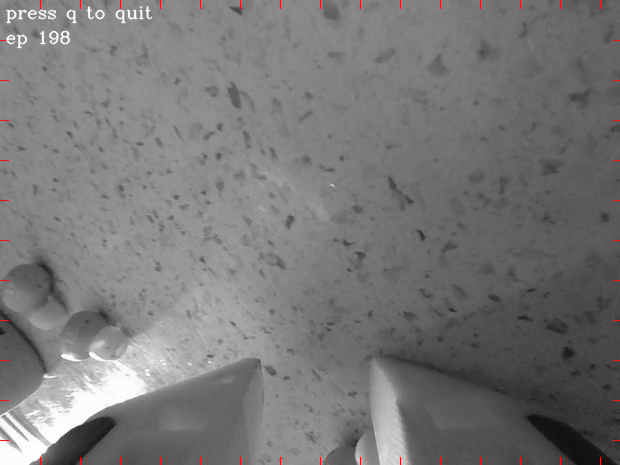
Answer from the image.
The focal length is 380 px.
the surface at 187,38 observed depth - 3.2 in
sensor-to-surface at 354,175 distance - 3.0 in
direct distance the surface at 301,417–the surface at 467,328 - 2.3 in
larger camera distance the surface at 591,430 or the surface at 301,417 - the surface at 301,417
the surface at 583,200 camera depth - 2.3 in
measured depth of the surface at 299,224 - 3.4 in
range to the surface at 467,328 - 3.0 in
